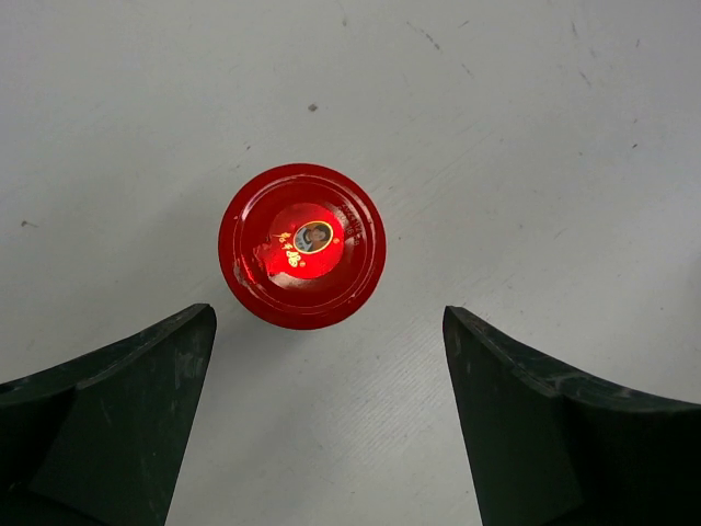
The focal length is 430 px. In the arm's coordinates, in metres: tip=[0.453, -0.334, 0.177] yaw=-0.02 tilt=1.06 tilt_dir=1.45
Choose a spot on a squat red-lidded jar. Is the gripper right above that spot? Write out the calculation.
Squat red-lidded jar: pixel (302, 246)
Where the gripper would land: (321, 317)
Gap right in the picture ≈ -0.009 m
Gap up in the picture ≈ 0.027 m
Picture right, in the arm's axes = (cos(yaw), sin(yaw)) = (cos(-0.02), sin(-0.02)) = (1.000, -0.020)
Picture up, in the arm's axes = (-sin(yaw), cos(yaw)) = (0.020, 1.000)
Move = gap right * picture right + gap up * picture up = -0.009 * (1.000, -0.020) + 0.027 * (0.020, 1.000) = (-0.008, 0.027) m
Goal = tip + move = (0.453, -0.334) + (-0.008, 0.027) = (0.445, -0.307) m
Distance to move = sqrt((-0.008)^2 + 0.027^2) = 0.028 m
Lined up (within 0.02 m)? 0.028 >= 0.02, so no
